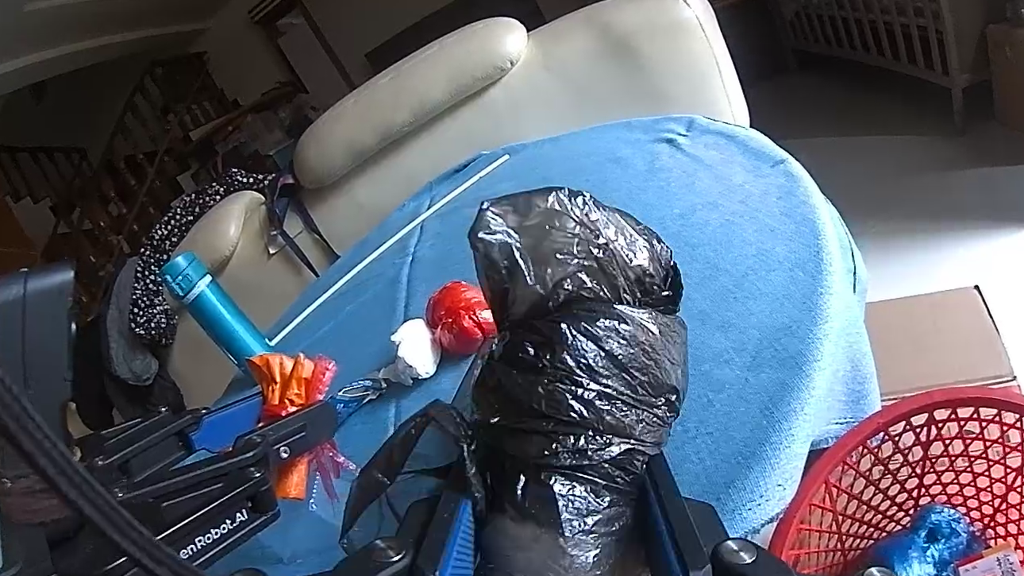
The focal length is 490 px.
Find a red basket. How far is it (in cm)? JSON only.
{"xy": [920, 443], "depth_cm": 24.1}
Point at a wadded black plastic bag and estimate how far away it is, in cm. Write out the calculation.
Location: (580, 379)
Edge pixels: (474, 433), (669, 431)
Size in the image = √((669 - 474)² + (433 - 431)²) = 195 px
True size ≈ 4.2 cm
Distance from the camera = focal length · true size / size in the image = 490 · 4.2 / 195 = 10.6 cm
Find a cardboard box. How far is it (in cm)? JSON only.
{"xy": [937, 339], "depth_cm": 36.7}
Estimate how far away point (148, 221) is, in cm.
225.6
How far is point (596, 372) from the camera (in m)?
0.097
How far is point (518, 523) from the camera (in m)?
0.090
